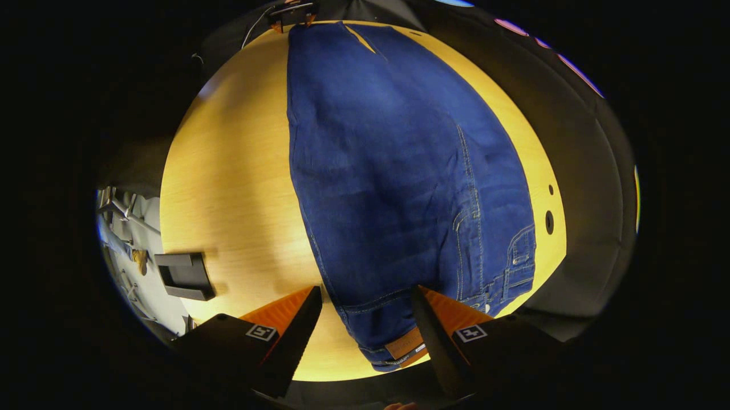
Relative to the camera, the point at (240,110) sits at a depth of 146 millimeters.
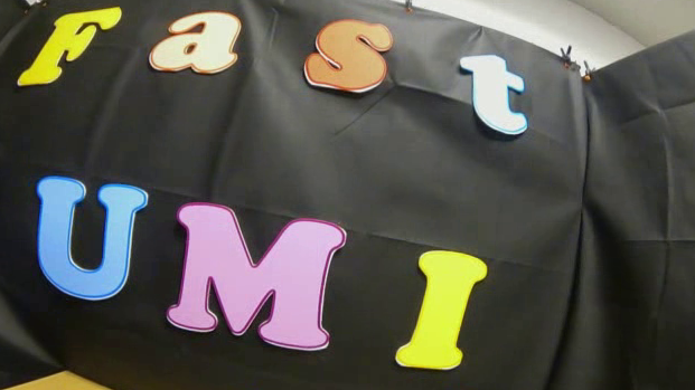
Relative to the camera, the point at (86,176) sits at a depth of 669 millimeters.
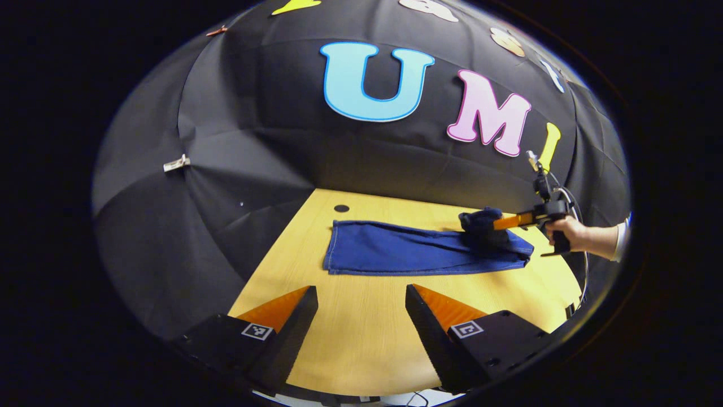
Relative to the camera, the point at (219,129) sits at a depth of 422 millimeters.
